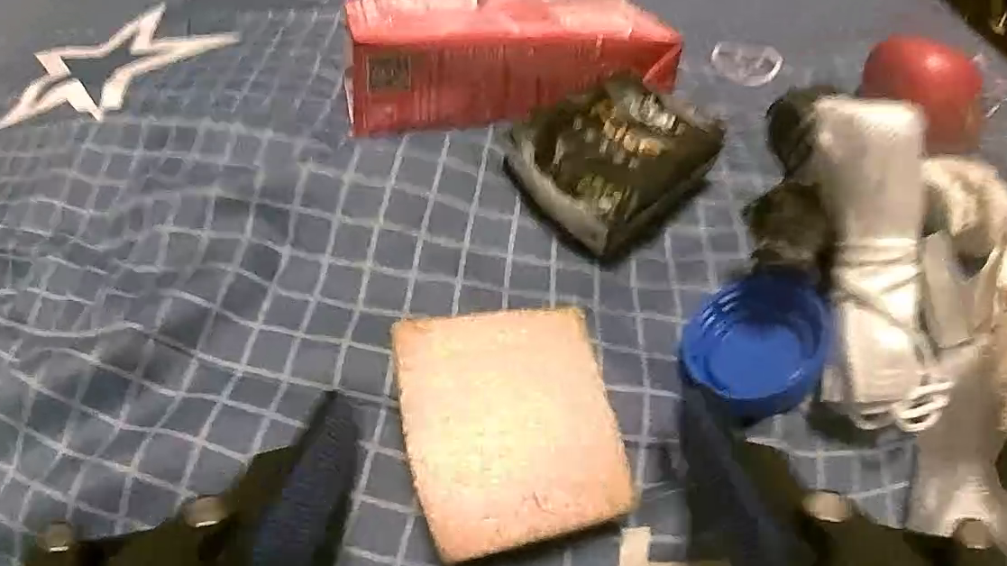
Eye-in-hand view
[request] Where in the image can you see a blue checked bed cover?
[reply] (x=63, y=297)
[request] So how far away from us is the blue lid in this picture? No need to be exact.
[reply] 5 inches
